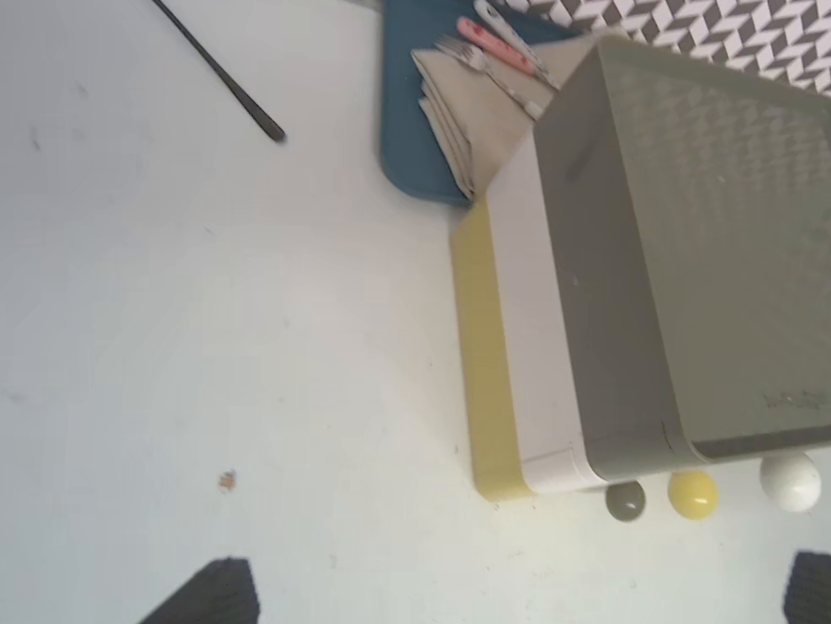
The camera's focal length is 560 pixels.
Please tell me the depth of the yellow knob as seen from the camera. 34.2 centimeters
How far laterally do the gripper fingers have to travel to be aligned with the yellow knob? 12.0 centimeters to the right
